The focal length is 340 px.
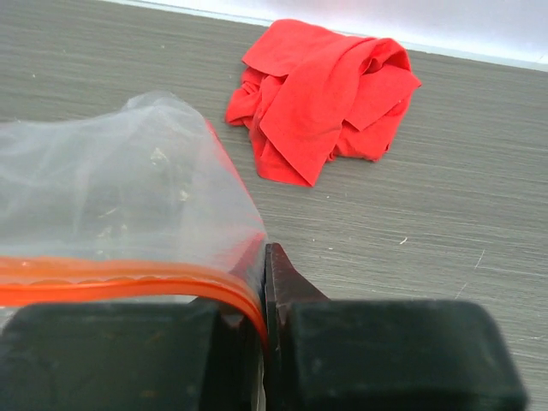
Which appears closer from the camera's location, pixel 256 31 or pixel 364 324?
pixel 364 324

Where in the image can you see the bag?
(121,189)

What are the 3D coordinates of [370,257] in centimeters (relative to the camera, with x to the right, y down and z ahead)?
(11.5, 5.4, 38.2)

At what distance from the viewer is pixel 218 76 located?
18.17 inches

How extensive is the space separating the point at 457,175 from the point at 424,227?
0.298 ft

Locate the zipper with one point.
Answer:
[112, 277]

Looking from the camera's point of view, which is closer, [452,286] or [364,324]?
[364,324]

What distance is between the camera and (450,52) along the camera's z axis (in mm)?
511

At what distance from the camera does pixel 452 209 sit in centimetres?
41.1

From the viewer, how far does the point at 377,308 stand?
0.035m

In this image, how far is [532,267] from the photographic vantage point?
1.281ft

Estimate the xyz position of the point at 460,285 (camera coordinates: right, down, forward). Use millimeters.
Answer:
(215, 86, 377)

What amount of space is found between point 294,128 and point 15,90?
367 millimetres

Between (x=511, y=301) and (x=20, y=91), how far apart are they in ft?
2.132

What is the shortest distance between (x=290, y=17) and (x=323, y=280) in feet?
1.319

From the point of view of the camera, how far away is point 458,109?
0.469 metres

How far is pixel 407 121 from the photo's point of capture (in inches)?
17.94

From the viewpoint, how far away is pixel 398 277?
1.231ft

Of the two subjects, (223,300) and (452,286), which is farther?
(452,286)
